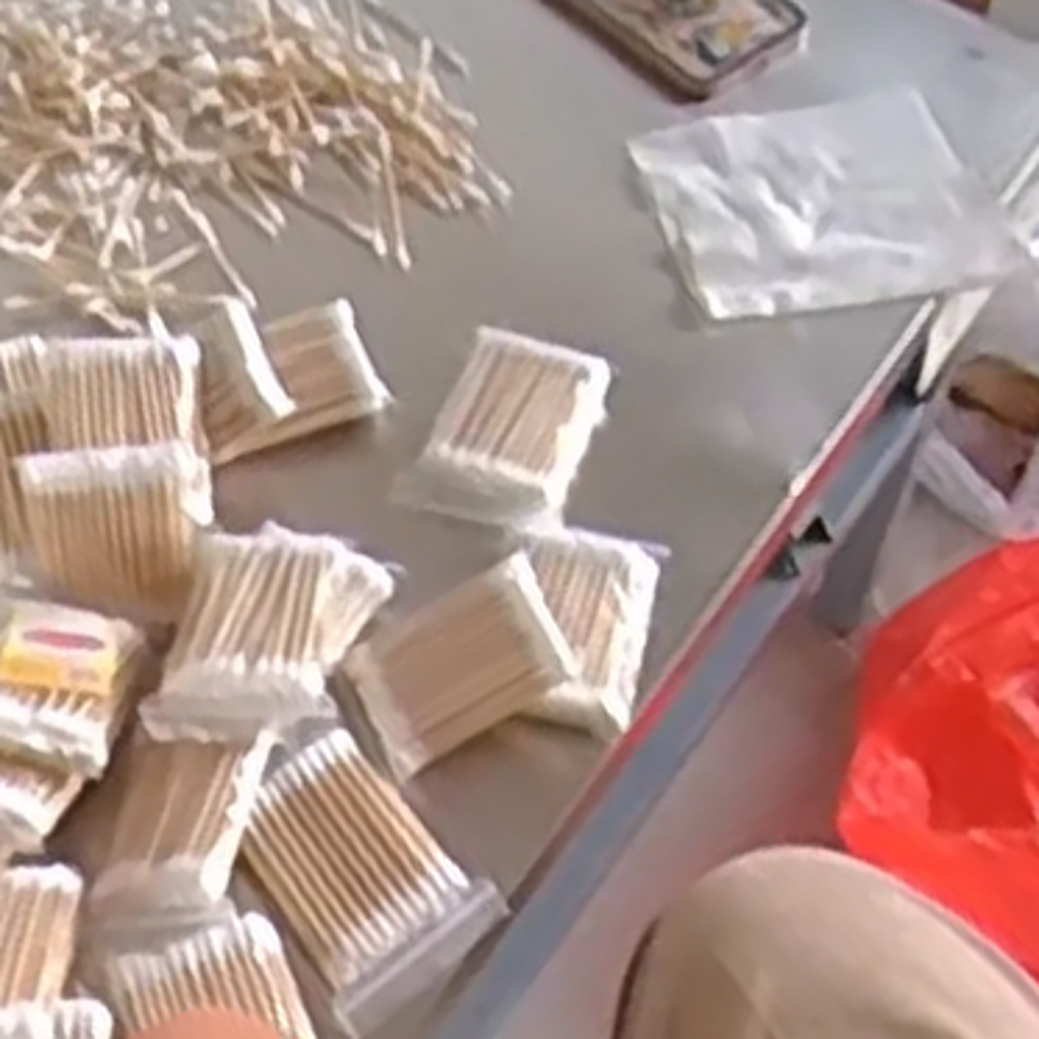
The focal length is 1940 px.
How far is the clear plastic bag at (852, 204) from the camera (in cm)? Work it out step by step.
Opposite edges: (658, 227), (981, 179)
Actual span ~ 14.3 cm
Apparent span = sqrt((981 - 658)**2 + (227 - 179)**2) = 327 px
Depth = focal length * actual span / apparent span = 1940 * 14.3 / 327 = 84.8 cm
